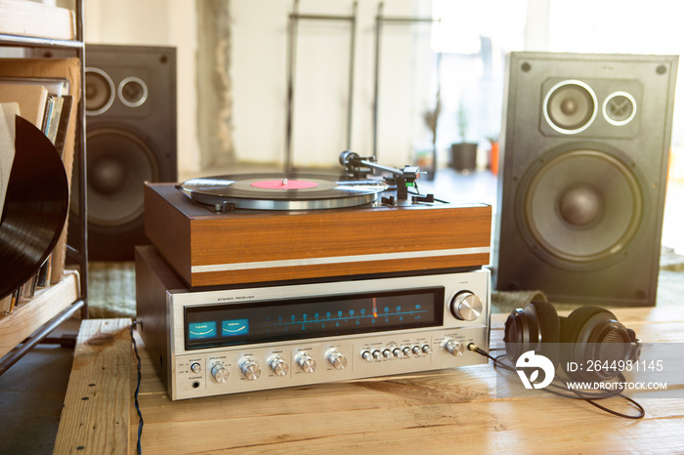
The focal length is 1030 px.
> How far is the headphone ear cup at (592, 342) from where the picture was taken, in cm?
141 centimetres.
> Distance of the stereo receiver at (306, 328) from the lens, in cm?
141 centimetres.
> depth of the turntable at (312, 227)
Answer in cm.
137 centimetres.
